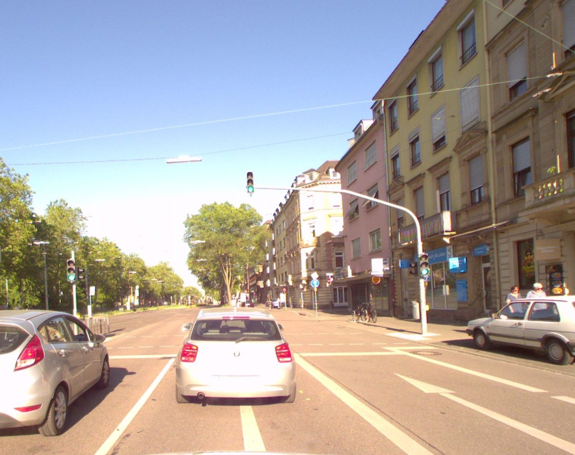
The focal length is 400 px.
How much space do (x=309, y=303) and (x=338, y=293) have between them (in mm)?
3681

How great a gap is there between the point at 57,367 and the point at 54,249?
199ft

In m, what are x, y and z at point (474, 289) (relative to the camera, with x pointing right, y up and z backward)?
(8.25, -2.89, -19.56)

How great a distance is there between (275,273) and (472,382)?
72.3 metres

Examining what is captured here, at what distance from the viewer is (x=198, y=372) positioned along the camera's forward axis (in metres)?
5.03

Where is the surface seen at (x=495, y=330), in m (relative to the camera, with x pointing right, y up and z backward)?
(5.31, -2.74, -11.20)

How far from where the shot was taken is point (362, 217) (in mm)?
32842

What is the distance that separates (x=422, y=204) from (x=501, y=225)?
23.1 feet

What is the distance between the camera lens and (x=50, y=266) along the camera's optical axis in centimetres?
5112

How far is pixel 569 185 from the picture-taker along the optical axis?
13661 mm

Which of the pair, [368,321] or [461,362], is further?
[368,321]

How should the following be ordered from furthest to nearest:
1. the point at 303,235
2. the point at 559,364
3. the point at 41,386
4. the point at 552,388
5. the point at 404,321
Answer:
the point at 303,235 → the point at 404,321 → the point at 559,364 → the point at 552,388 → the point at 41,386

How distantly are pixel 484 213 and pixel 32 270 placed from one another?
178 feet

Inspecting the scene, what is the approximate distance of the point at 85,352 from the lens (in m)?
5.20

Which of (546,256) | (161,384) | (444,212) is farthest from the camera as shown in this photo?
(444,212)

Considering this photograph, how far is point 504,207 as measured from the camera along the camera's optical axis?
17847mm

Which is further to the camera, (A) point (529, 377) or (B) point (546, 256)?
(B) point (546, 256)

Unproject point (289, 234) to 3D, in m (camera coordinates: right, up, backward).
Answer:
(-0.03, -1.23, -62.39)

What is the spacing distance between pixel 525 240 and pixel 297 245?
39952 mm

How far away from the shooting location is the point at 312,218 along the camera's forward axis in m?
52.2

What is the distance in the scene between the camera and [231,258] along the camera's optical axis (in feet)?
234

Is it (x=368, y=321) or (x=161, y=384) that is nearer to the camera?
(x=161, y=384)

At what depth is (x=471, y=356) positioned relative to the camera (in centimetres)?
1070
